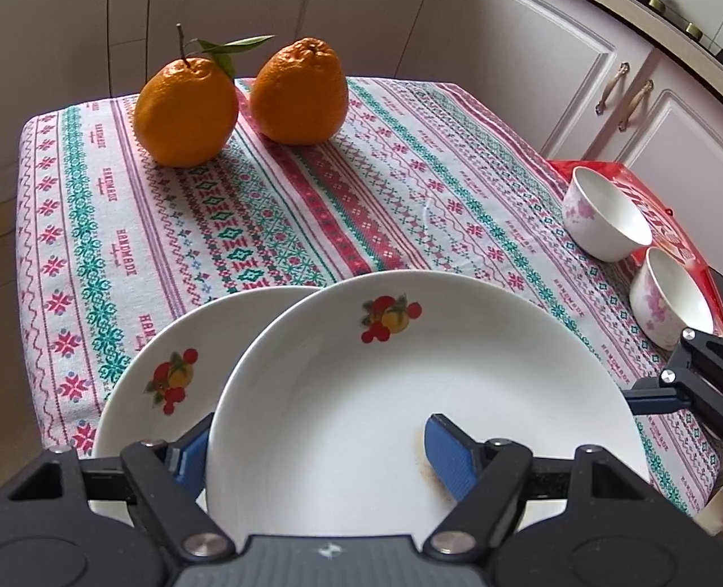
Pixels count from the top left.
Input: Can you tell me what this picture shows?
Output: A dark gripper with blue pads is at a white plate on a table with a patterned cloth, with another plate, two orange fruits and two small white cups with pink flowers nearby.
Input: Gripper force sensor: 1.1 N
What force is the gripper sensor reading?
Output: The gripper force sensor reads 1.1 N.
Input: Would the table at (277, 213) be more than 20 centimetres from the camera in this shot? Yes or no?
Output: yes
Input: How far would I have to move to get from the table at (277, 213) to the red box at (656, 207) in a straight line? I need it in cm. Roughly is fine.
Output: 68
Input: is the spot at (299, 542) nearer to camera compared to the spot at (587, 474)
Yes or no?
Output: yes
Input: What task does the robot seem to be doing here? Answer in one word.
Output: Grasping
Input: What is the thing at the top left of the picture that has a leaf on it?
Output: It is an orange citrus fruit with a stem and a green leaf.
